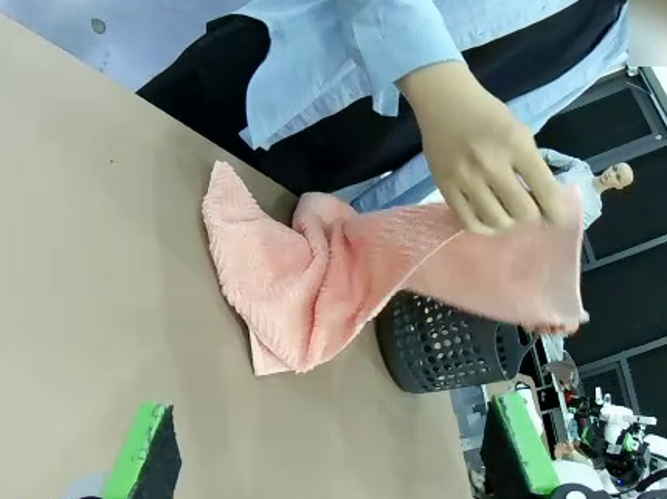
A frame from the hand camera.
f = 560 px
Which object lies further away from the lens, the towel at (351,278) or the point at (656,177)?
the point at (656,177)

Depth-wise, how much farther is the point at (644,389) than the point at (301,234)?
approximately 134.0 inches

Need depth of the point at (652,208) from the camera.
approximately 180.2 inches

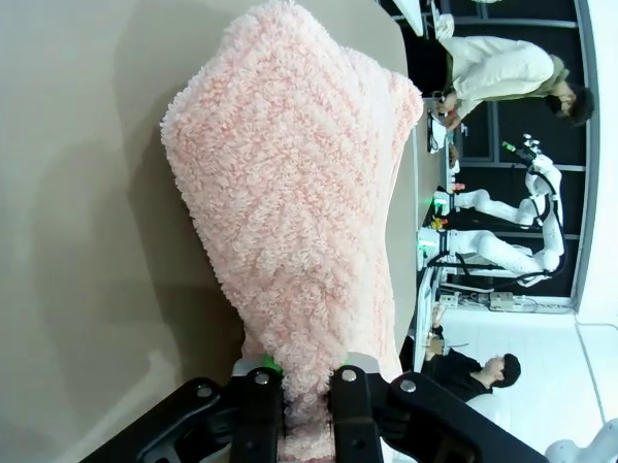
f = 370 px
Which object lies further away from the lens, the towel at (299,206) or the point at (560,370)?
the point at (560,370)

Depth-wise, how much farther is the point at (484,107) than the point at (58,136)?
approximately 148.9 inches

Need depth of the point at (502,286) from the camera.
approximately 176.2 inches

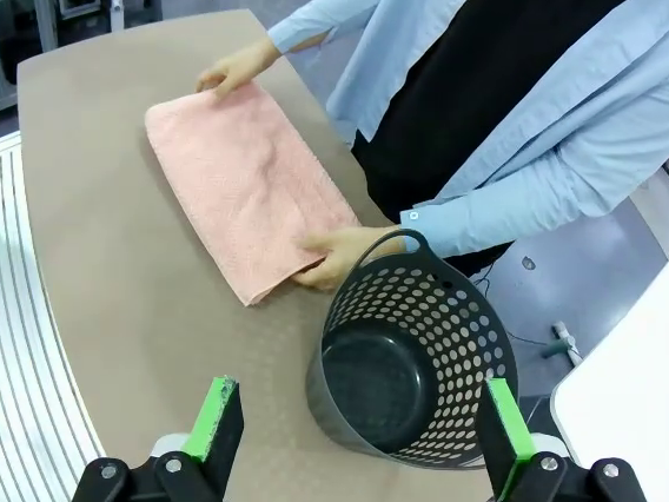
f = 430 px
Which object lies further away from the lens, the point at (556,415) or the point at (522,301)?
the point at (522,301)

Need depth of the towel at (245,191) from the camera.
approximately 26.3 inches

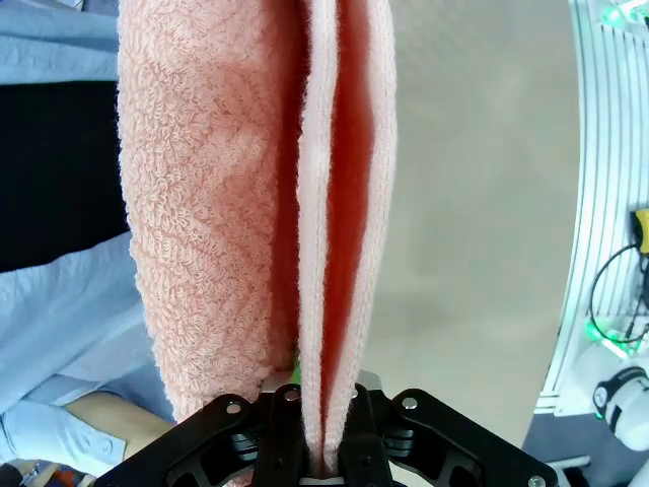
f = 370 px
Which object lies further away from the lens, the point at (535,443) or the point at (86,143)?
the point at (535,443)

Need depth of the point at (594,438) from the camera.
approximately 57.9 inches

